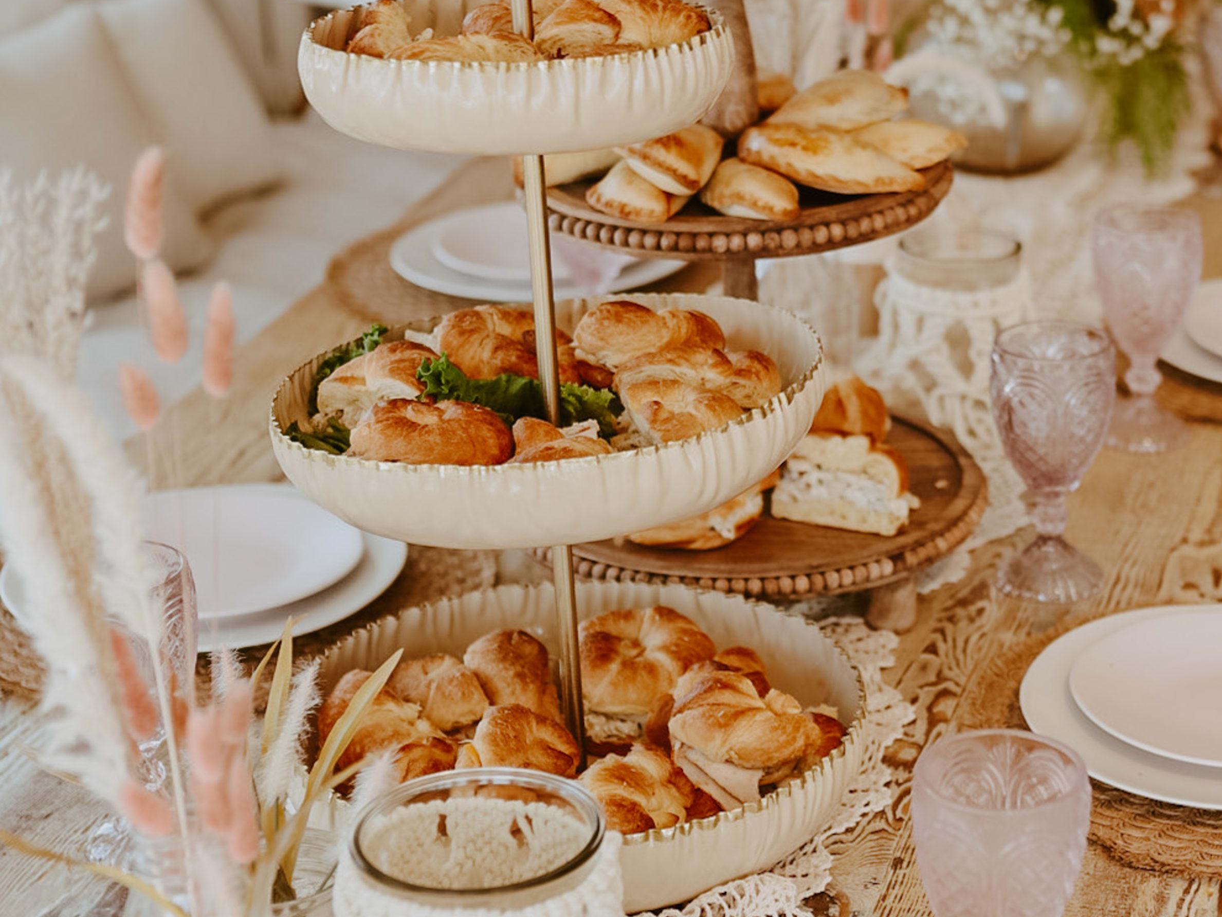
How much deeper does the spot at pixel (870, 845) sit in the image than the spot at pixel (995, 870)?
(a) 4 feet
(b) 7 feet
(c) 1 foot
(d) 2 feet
c
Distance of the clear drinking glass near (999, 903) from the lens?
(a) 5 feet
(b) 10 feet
a
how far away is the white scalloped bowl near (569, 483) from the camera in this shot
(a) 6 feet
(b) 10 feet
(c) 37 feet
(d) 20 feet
a
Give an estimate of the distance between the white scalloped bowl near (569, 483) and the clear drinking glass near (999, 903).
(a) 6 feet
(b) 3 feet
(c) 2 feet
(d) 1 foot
d
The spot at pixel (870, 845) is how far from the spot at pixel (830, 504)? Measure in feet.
1 foot
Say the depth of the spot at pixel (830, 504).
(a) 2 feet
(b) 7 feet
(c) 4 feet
b
